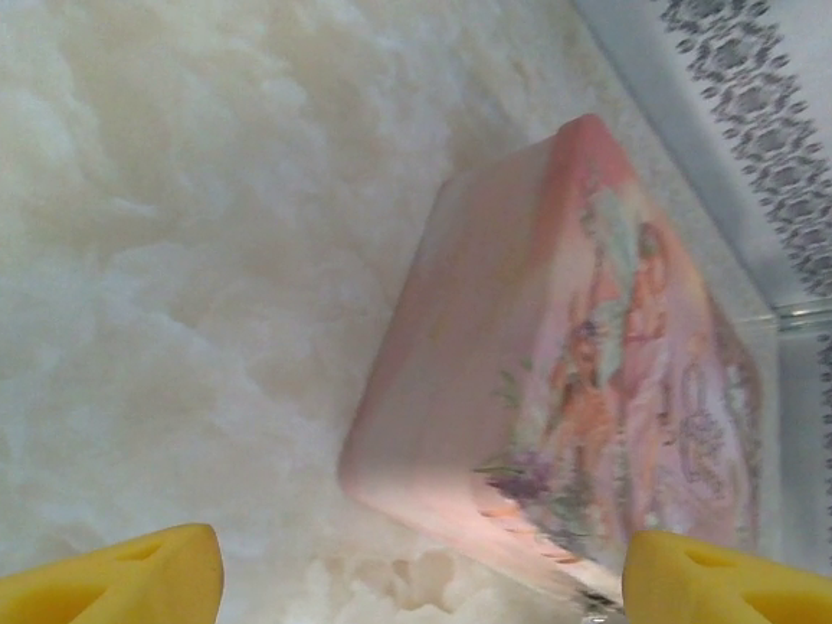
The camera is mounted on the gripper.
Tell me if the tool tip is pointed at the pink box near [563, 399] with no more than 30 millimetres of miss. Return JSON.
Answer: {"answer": false}
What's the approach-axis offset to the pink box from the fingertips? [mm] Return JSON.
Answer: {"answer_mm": 100}
